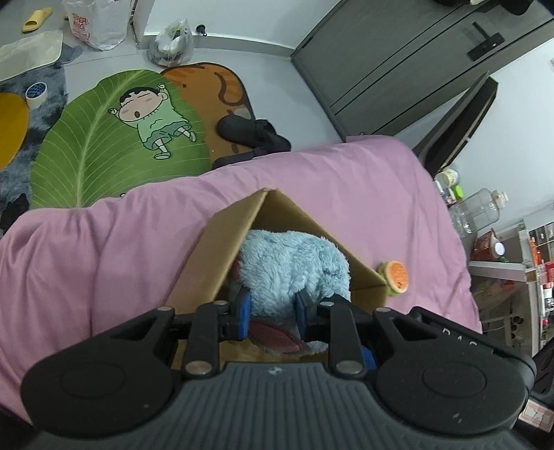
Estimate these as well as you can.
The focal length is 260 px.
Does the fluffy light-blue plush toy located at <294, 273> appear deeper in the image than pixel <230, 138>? nope
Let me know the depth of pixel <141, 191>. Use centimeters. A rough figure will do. Somewhere near 22 centimeters.
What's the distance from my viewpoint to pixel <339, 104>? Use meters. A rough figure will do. That's 1.23 meters.
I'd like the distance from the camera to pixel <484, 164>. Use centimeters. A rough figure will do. Roughly 79 centimeters from the viewpoint.
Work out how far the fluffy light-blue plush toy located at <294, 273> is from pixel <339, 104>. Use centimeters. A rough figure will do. Roughly 133 centimeters.
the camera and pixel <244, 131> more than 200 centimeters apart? nope
